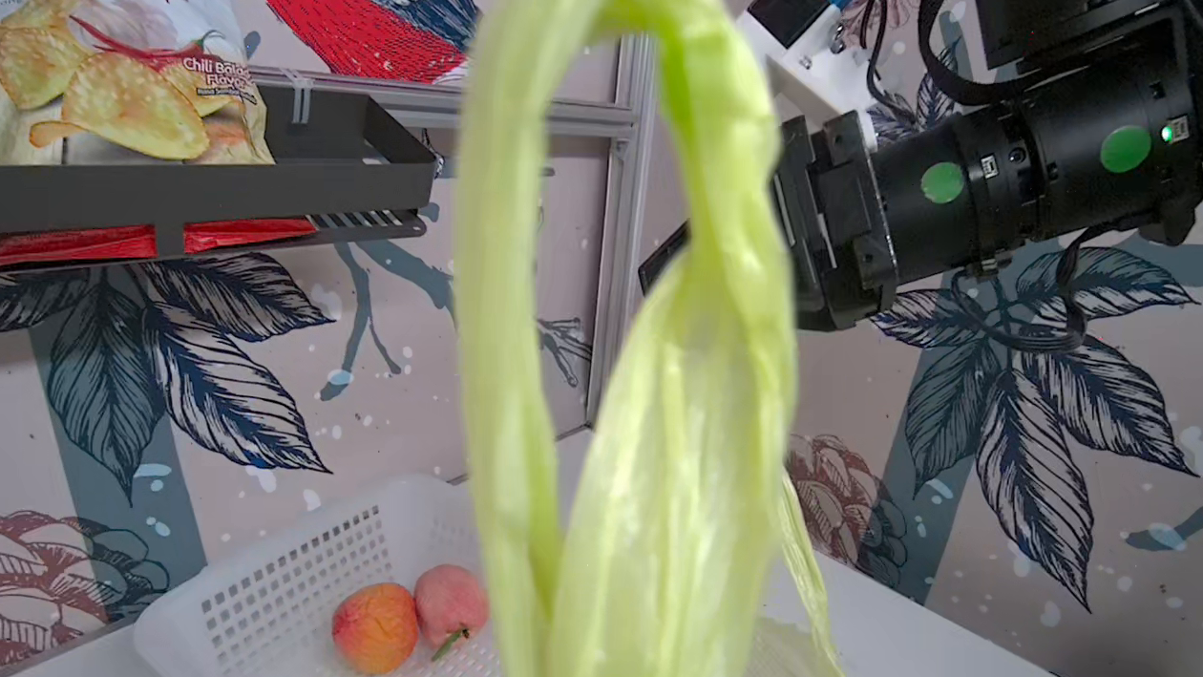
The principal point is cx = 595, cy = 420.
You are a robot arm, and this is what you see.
quick one: x, y, z of the peach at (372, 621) from the camera in inches? axes x right, y up, z forward.
-6.9, -6.0, 20.0
